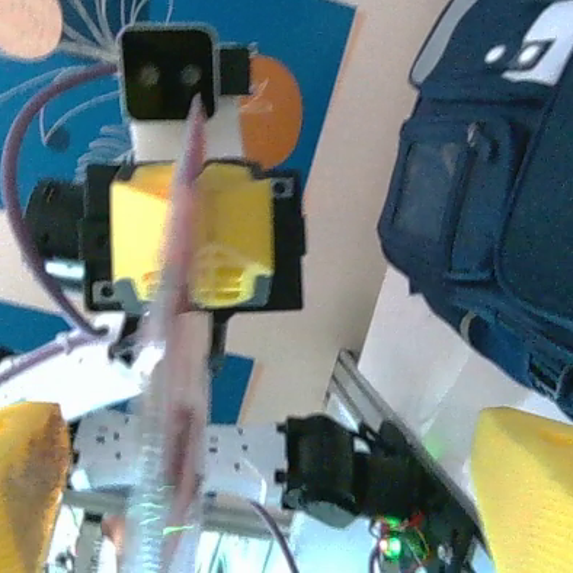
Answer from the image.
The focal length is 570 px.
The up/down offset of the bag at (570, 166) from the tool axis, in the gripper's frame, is 4 centimeters down.
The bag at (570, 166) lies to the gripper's right.
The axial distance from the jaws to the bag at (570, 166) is 23 centimeters.
